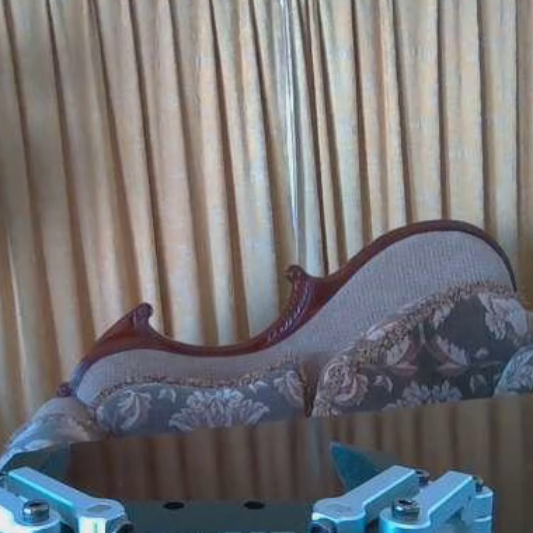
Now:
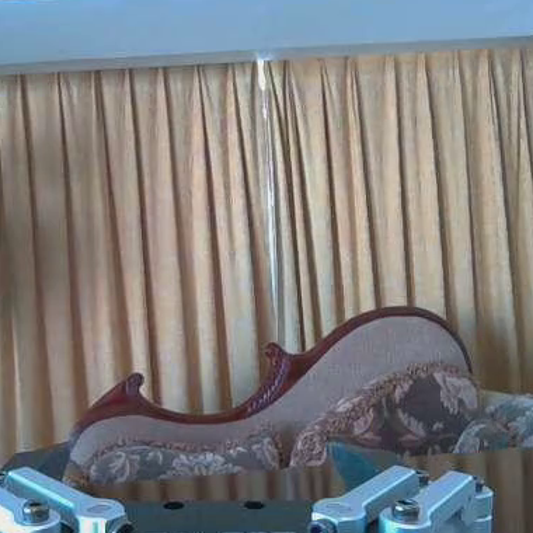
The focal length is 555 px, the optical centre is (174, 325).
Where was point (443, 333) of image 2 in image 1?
[487, 248]
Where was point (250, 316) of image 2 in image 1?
[267, 236]
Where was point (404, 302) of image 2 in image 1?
[438, 215]
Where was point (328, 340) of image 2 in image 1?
[356, 260]
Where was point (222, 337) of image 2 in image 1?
[237, 260]
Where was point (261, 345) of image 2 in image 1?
[281, 268]
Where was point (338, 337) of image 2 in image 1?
[367, 257]
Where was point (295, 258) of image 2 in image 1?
[317, 170]
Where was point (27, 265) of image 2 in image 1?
[20, 188]
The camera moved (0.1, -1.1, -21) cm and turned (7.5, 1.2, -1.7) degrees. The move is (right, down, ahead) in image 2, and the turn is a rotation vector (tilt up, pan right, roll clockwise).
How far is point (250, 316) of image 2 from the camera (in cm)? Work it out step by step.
In image 1: (267, 236)
Lens distortion: small
Without the rotation = (267, 236) rotated by (-7.5, -1.2, 1.7) degrees = (256, 312)
Shift in x = 256 - 250 = 6 px, too small to triangulate
Depth ≈ 272.1 cm
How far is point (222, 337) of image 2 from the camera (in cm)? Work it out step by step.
In image 1: (237, 260)
Lens distortion: small
Without the rotation = (237, 260) rotated by (-7.5, -1.2, 1.7) degrees = (226, 335)
Shift in x = 226 - 222 = 4 px, too small to triangulate
Depth ≈ 276.3 cm
